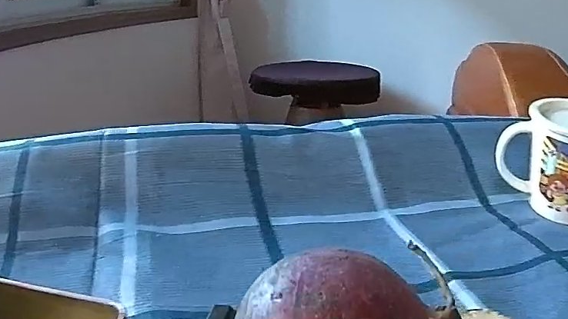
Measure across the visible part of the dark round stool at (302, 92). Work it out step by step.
Real size ≈ 55.1 cm
Edges: (259, 95), (380, 87)
Size in pixels = √((380 − 259)² + (95 − 87)²) = 121 px
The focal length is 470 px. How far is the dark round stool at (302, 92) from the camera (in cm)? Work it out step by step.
Distance from the camera = focal length × real size / size in pixels = 470 × 55.1 / 121 = 214.0 cm
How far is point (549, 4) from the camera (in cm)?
216.6
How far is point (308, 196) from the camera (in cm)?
40.0
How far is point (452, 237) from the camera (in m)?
0.371
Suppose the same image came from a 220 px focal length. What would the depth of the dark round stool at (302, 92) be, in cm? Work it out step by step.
Distance from the camera = focal length × real size / size in pixels = 220 × 55.1 / 121 = 100.2 cm
